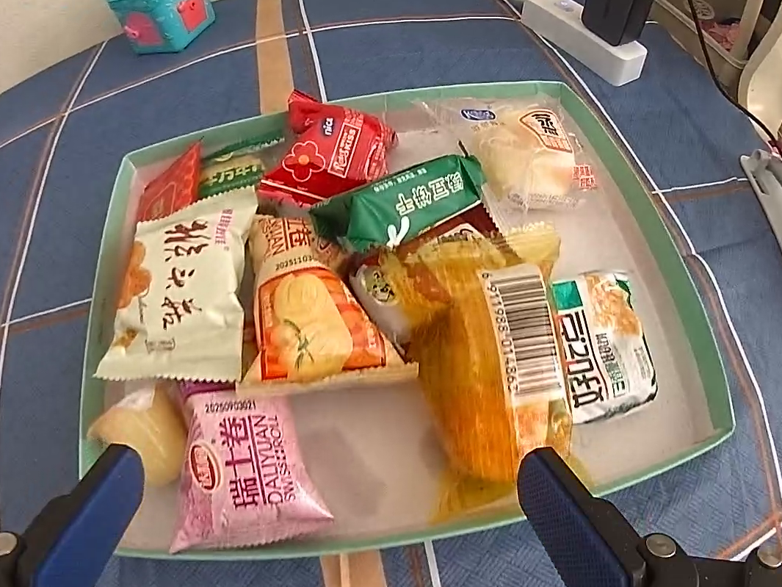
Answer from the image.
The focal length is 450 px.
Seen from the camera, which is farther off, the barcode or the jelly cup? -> the jelly cup
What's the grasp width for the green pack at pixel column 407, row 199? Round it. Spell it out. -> three centimetres
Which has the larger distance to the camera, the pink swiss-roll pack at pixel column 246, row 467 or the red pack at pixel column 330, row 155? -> the red pack
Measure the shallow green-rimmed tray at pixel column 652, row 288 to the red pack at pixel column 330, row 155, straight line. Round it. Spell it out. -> eighteen centimetres
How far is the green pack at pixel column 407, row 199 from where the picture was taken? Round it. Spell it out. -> seventeen centimetres
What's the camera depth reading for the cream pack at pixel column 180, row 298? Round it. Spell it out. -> eighteen centimetres
